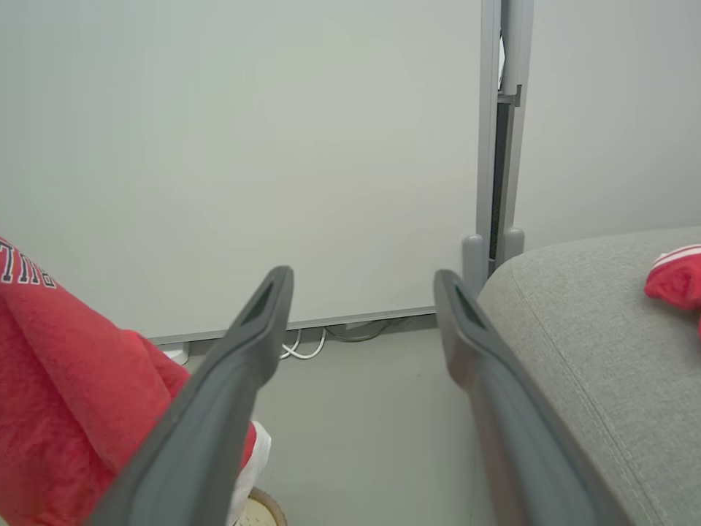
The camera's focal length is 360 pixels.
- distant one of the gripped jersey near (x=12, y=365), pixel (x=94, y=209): pixel (x=94, y=209)
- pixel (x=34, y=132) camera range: 0.60 m
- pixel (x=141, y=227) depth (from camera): 0.68 m
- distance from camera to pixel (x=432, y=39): 0.53 m
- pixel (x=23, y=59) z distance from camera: 0.54 m
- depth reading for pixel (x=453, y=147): 0.60 m
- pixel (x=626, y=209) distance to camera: 0.66 m
